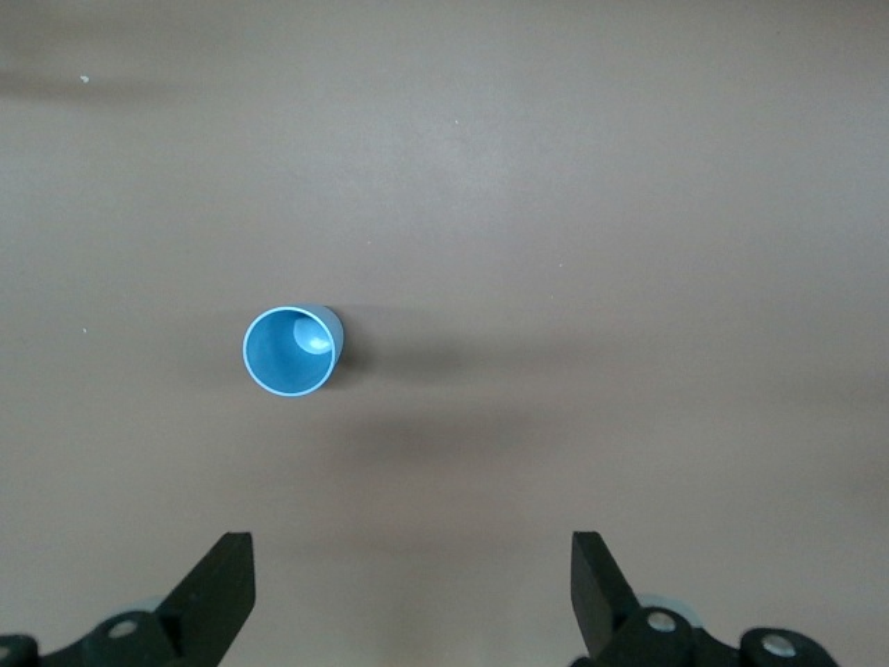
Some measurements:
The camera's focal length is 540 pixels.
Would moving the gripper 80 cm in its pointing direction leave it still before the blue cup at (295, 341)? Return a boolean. False
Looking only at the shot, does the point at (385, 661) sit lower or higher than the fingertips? Lower.
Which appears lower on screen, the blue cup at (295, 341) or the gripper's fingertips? The gripper's fingertips.
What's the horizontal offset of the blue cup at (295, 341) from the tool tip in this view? Left by 0.143 m.
